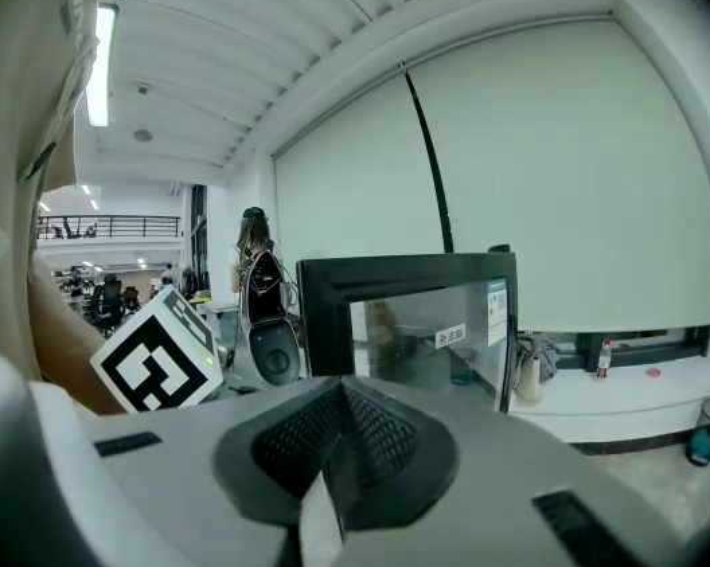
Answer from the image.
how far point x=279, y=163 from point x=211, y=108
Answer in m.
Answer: ~0.980 m
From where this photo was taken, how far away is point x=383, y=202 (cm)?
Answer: ~133.7 cm
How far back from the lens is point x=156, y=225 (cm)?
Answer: ~479.2 cm
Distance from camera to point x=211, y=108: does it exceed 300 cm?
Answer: no
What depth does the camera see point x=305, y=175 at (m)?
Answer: ~1.798 m
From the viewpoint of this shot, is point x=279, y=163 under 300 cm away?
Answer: yes
